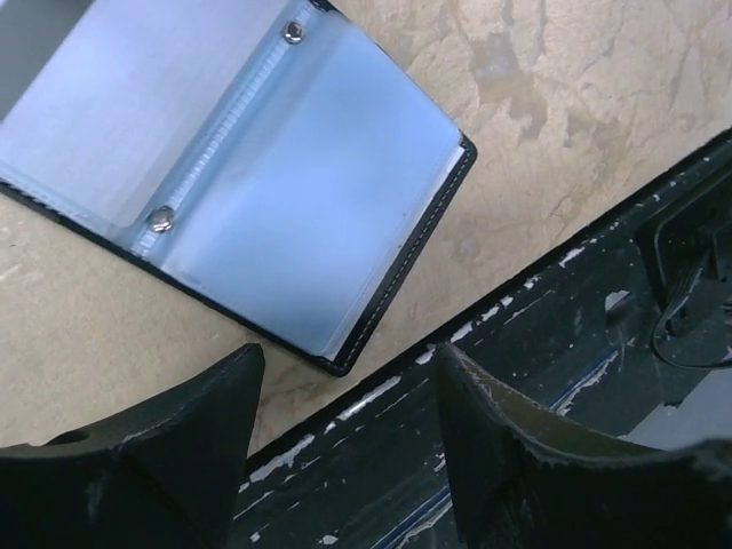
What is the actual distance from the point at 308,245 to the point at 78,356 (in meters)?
0.075

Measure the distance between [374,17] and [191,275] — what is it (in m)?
0.108

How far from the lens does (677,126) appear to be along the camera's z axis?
23.7 cm

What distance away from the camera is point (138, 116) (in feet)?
0.392

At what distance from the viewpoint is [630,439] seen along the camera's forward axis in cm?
24.3

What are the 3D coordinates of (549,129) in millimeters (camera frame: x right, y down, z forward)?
(79, -66, 197)

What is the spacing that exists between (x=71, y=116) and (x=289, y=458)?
0.415ft

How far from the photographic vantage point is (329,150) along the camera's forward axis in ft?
0.477

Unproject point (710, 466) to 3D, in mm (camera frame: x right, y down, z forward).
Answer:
(27, 15, 35)

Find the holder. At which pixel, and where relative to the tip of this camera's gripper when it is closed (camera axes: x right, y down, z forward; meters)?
(264, 195), offset (-0.025, -0.051, -0.010)

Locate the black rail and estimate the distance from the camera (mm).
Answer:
[549,378], 212 mm

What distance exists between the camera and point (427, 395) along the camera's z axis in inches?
7.25

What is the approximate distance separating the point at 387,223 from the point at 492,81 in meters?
0.078

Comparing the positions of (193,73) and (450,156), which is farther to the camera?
(450,156)

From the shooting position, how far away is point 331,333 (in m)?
0.154

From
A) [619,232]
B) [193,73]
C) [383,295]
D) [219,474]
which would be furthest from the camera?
[619,232]

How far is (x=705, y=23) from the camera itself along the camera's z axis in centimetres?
23.5

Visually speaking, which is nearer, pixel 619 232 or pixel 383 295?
pixel 383 295

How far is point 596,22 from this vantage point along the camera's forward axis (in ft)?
0.658
